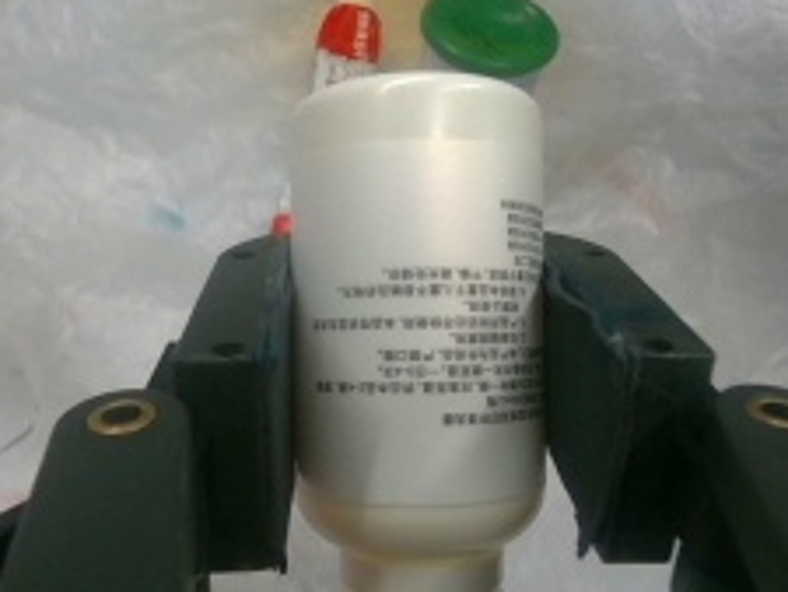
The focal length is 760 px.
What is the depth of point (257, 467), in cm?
7.1
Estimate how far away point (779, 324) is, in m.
0.23
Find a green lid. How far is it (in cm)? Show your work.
Position in the image: (488, 29)
Edges: (425, 31), (558, 31)
Span in pixels = 558 - 425 = 133 px
Real span ≈ 3.8 cm
Depth = focal length * real span / span in pixels = 760 * 3.8 / 133 = 21.7 cm
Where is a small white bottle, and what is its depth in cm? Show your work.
Position in the image: (415, 145)
Edges: (297, 421), (542, 418)
Span in pixels = sqrt((542 - 297)^2 + (421 - 418)^2) = 245 px
Real span ≈ 2.7 cm
Depth = focal length * real span / span in pixels = 760 * 2.7 / 245 = 8.4 cm
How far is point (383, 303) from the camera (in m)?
0.08
